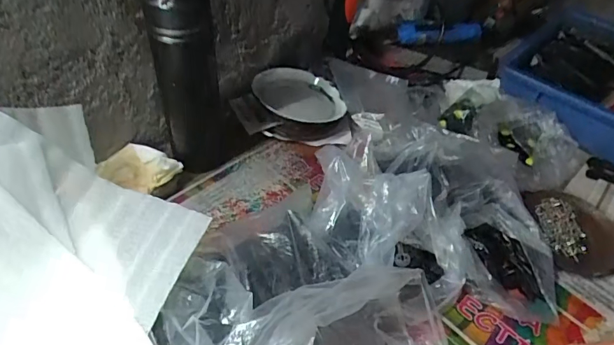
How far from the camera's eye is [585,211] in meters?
0.562

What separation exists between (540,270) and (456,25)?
49.7 centimetres

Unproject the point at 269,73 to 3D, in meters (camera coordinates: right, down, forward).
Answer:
(-0.058, -0.154, 0.677)

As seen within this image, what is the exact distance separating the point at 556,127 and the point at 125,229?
0.569 metres

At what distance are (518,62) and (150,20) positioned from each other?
571 millimetres

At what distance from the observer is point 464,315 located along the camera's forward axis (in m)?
0.456

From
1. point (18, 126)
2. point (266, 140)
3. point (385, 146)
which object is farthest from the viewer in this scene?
point (266, 140)

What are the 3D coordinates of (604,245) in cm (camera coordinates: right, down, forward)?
(36.0, 8.8, 52.8)

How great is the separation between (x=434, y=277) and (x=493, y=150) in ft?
0.573

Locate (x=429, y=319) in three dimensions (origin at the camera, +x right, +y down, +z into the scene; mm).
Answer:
(124, 148, 440)

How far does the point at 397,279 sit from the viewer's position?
383 mm

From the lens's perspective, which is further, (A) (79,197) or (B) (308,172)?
(B) (308,172)

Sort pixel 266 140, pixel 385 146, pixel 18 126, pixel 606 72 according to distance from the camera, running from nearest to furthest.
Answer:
pixel 18 126
pixel 385 146
pixel 266 140
pixel 606 72

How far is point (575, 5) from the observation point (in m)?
1.061

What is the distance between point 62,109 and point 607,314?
2.031 feet

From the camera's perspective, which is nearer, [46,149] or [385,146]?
[46,149]

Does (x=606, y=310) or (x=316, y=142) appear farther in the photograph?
(x=316, y=142)

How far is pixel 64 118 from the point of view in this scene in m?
0.455

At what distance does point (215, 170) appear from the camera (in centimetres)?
58.3

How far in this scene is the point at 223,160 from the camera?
593 millimetres

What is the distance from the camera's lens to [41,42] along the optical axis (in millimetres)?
424

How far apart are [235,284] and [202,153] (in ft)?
0.852

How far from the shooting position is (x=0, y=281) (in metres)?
0.360
